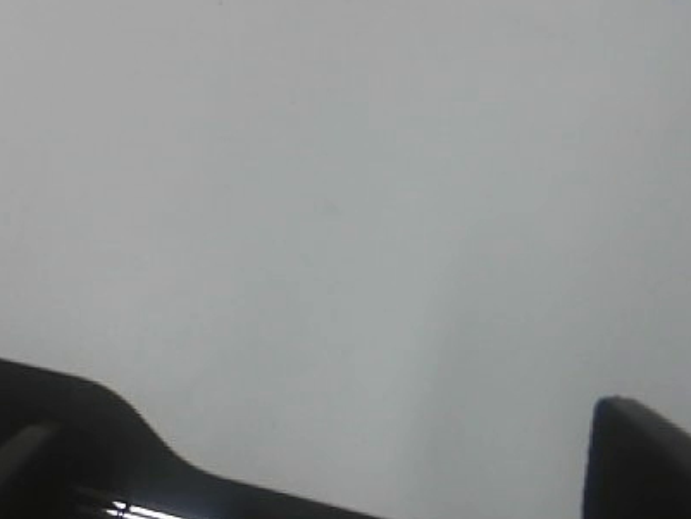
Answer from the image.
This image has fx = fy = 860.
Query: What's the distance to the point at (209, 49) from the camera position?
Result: Estimated at 14.0 inches.
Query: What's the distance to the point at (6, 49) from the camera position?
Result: Estimated at 14.1 inches.
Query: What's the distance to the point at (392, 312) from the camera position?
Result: Estimated at 13.4 inches.
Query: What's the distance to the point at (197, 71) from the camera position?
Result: Estimated at 14.0 inches.
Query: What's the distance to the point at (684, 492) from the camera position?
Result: Estimated at 3.7 inches.
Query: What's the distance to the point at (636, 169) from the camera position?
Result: Estimated at 13.6 inches.
